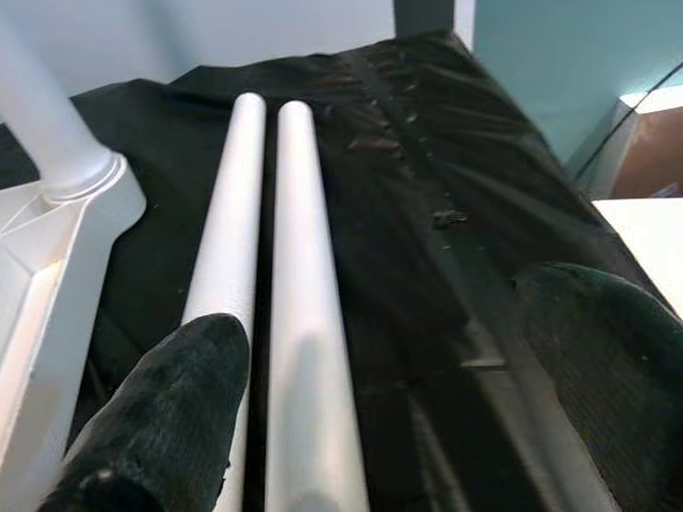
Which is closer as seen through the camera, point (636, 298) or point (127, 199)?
point (636, 298)

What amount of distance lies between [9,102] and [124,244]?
0.10 metres

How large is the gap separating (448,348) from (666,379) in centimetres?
16.0

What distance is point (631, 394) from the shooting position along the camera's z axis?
0.218ft

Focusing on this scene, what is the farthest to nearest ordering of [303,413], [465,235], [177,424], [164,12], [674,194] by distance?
1. [674,194]
2. [164,12]
3. [465,235]
4. [303,413]
5. [177,424]

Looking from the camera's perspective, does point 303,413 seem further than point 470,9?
No

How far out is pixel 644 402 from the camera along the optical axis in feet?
0.21

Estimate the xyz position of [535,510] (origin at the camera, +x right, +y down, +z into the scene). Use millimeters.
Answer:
(71, 93, 171)

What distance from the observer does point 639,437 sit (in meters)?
0.07

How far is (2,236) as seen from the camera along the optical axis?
0.27 meters

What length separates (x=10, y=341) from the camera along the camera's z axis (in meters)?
0.26

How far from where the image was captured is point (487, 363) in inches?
8.36

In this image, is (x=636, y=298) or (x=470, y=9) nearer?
(x=636, y=298)

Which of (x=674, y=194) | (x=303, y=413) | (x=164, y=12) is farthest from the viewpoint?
(x=674, y=194)

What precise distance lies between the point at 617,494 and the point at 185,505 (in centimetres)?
6.5

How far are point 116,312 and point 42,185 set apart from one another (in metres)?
0.10

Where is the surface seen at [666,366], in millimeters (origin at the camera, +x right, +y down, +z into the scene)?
(44, 15, 63)

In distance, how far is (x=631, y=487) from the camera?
69 mm

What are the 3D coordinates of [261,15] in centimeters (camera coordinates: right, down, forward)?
(-8.4, -25.3, 49.0)

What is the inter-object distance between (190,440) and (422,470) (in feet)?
0.47

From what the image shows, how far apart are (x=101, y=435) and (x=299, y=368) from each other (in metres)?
0.13

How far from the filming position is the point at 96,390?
0.742ft

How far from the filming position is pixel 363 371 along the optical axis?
21.8 centimetres
